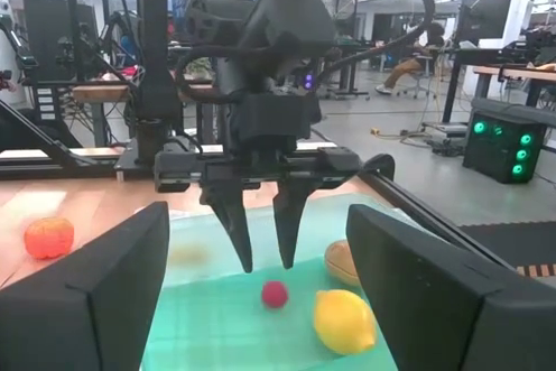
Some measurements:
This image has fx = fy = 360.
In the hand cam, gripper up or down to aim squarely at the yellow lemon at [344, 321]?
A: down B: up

A

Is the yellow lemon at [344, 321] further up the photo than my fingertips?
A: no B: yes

A

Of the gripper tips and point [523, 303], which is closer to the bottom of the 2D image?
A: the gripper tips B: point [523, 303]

B

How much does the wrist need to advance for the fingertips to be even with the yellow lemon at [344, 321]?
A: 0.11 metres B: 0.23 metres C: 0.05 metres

A

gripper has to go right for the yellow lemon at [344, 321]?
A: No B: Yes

B

